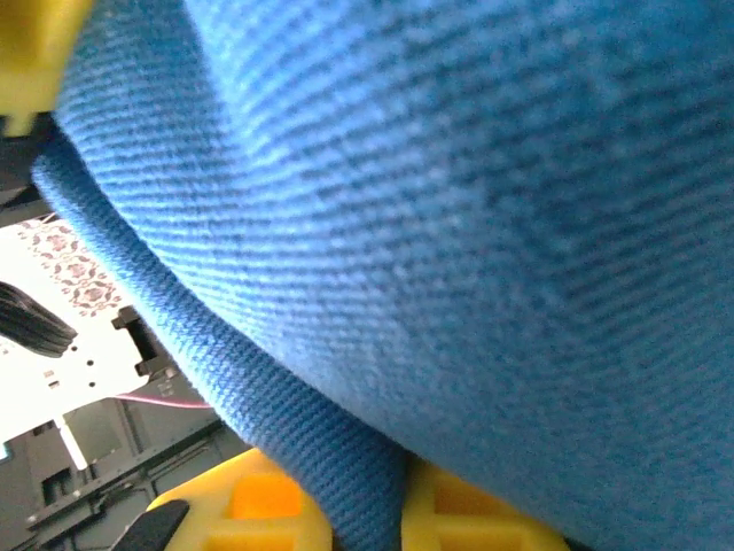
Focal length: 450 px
Query: The surface at [465, 264] or the surface at [293, 488]: which one is farther away from the camera?
Result: The surface at [293, 488].
Query: Say the depth of the surface at [203, 388].
Result: Approximately 6.9 cm.
Query: Which is farther from the spot the photo was taken from, the surface at [338, 102] or the surface at [195, 484]?
Result: The surface at [195, 484].
Query: Determine whether the surface at [656, 338] is positioned at a distance of less than 7 cm from the camera. Answer yes or no.
Result: Yes.
Query: How far do you reckon the surface at [338, 102] is from the surface at [564, 476]?
Result: Approximately 5.3 cm.
